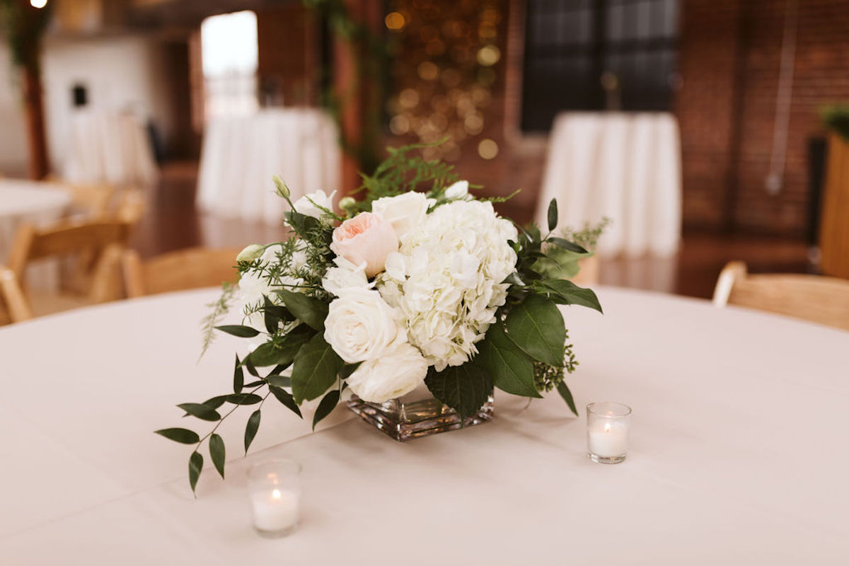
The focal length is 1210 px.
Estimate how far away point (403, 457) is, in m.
1.17
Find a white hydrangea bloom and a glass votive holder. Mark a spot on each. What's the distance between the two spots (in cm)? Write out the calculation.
White hydrangea bloom: pixel (451, 279), depth: about 111.3 cm
Glass votive holder: pixel (275, 497), depth: about 102.2 cm
Difference in the image plane: about 23.8 cm
Depth difference = 111.3 - 102.2 = 9.1 cm
Distance = sqrt(difference in the image plane^2 + depth difference^2) = sqrt(23.8^2 + 9.1^2) = 25.5 cm
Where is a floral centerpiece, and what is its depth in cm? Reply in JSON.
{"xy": [397, 305], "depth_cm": 113.5}
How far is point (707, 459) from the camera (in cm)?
116.8
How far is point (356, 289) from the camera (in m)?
1.10
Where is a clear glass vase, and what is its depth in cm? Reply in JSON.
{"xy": [417, 415], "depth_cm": 120.7}
